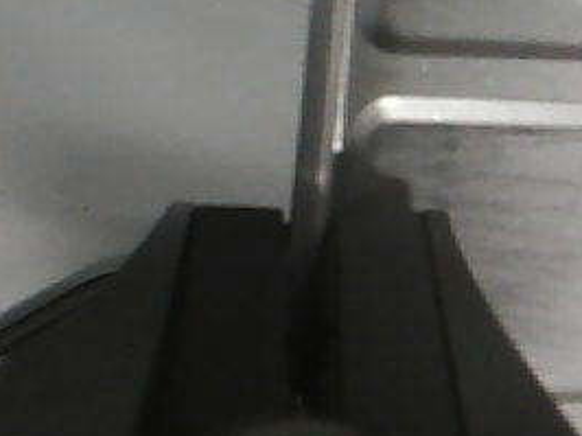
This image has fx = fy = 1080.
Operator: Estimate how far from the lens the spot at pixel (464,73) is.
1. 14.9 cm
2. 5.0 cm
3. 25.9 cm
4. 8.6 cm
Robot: 1.
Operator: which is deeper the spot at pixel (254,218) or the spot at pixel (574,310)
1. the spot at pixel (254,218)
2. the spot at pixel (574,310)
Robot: 2.
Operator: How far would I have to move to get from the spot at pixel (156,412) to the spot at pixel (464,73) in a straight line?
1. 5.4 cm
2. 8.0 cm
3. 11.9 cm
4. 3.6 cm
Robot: 2.
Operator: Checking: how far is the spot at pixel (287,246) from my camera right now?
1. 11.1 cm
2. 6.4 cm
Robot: 1.
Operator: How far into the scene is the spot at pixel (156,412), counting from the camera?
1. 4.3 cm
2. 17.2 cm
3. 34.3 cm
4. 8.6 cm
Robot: 4.
